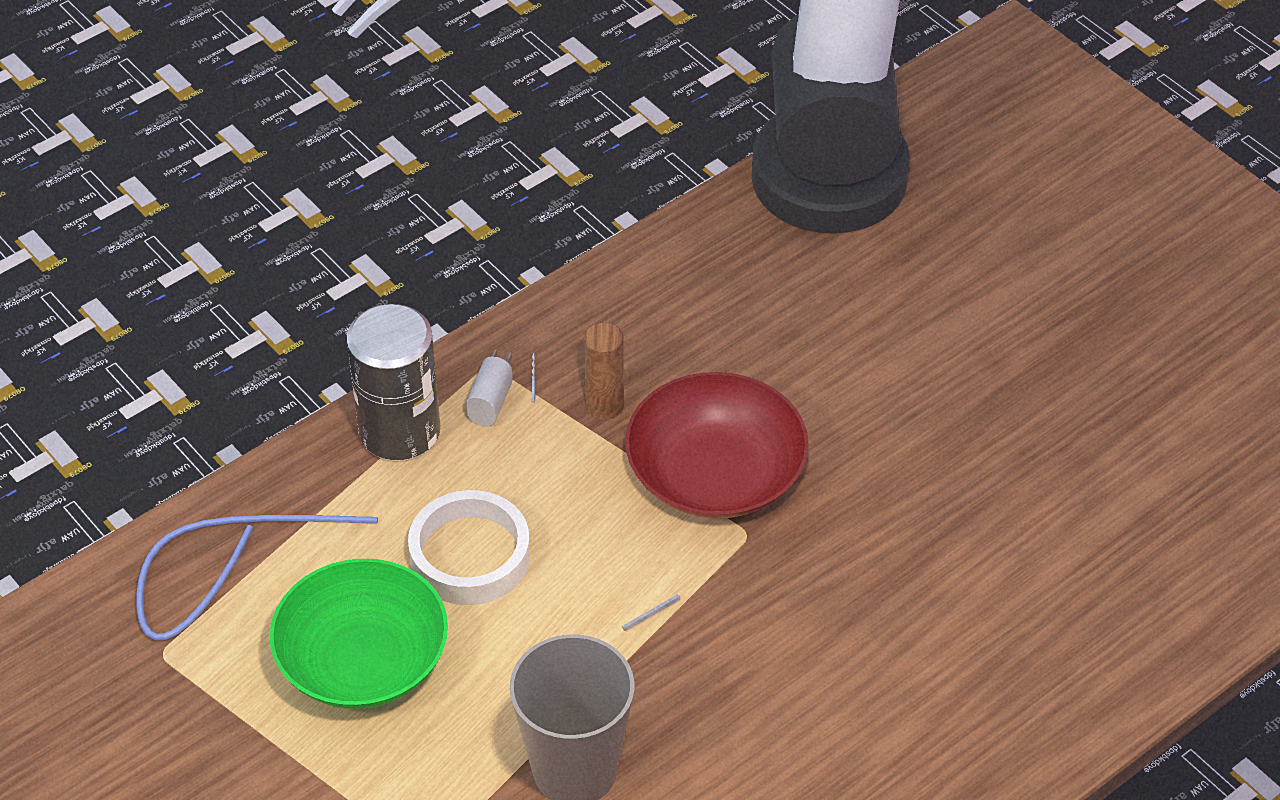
what is distance of the bowl at (358, 633) to the camera
Reply in plain English.
2.01 m, roughly.
If you stretched a string from the bowl at (358, 633) straight to the cylinder at (604, 370), how long would it be? Reply in plain English.
Around 0.29 m, point to point.
How far away from the viewer does the cylinder at (604, 370) sit? Reply in plain English.
The camera is 2.11 m from the cylinder at (604, 370).
Work out how far the spot at pixel (714, 410) is from the camera's viewpoint. Reply in plain English.
Somewhere near 2.14 m.
